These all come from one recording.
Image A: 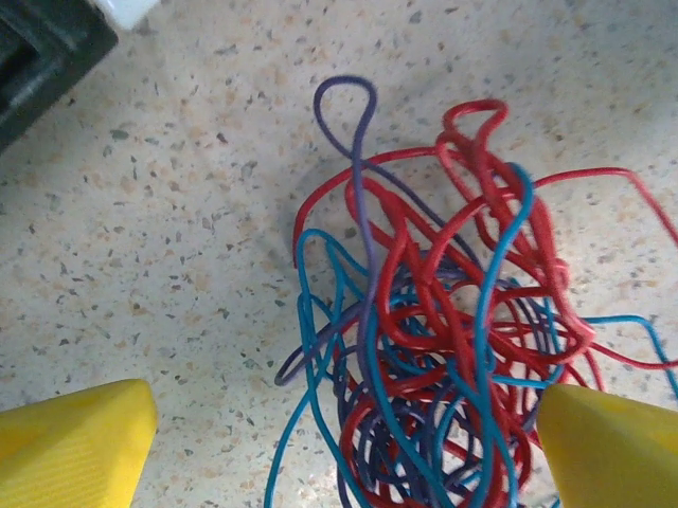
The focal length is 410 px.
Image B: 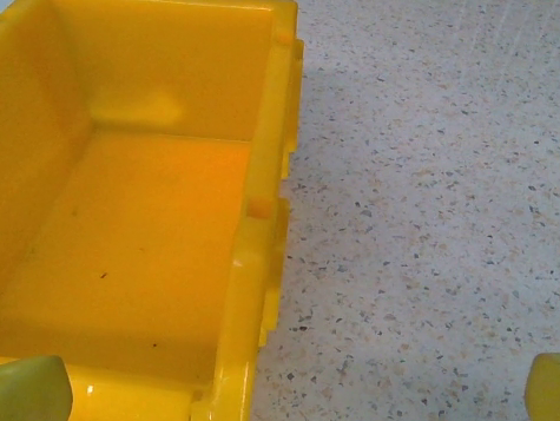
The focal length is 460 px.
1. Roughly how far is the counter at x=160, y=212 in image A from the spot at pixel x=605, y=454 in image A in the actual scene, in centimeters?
Close to 12.2 centimeters.
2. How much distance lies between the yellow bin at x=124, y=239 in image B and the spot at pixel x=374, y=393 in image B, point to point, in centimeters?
approx 12.3 centimeters
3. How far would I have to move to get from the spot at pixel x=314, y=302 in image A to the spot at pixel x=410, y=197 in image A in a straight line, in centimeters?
About 4.5 centimeters.
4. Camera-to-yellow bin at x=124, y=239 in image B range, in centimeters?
Depth: 20.7 centimeters.
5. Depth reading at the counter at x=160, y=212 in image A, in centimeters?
Close to 12.2 centimeters.
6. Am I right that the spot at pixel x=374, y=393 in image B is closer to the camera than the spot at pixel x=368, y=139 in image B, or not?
yes
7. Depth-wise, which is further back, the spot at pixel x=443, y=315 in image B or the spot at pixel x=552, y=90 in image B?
The farther one is the spot at pixel x=552, y=90 in image B.
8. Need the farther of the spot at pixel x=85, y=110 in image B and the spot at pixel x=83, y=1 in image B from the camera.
The spot at pixel x=85, y=110 in image B sits farther back.
